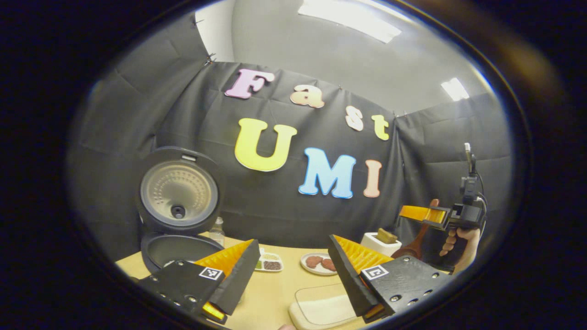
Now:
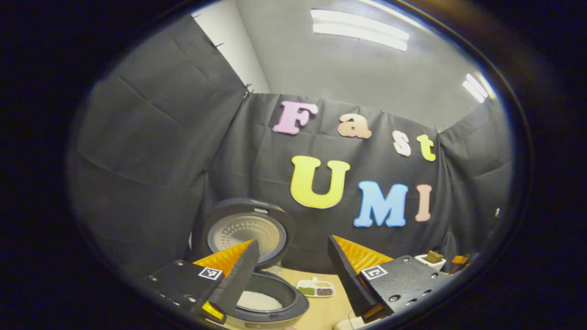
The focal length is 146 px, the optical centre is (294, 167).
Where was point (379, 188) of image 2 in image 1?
[326, 156]
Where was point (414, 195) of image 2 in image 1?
[363, 168]
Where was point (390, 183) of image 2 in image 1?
[338, 153]
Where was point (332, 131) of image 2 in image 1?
[284, 98]
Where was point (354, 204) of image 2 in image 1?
[299, 170]
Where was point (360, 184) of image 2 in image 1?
[306, 150]
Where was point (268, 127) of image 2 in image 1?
[220, 91]
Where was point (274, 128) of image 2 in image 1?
[226, 92]
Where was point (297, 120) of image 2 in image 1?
[251, 86]
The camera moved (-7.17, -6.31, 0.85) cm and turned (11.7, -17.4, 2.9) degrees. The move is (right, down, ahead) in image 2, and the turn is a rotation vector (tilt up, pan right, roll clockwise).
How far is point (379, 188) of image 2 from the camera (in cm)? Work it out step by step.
Match in image 1: (326, 156)
Lens distortion: too large to triangulate
Estimated depth ≈ 79.3 cm
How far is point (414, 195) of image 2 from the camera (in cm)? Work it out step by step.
Match in image 1: (363, 168)
Lens distortion: too large to triangulate
Estimated depth ≈ 73.4 cm
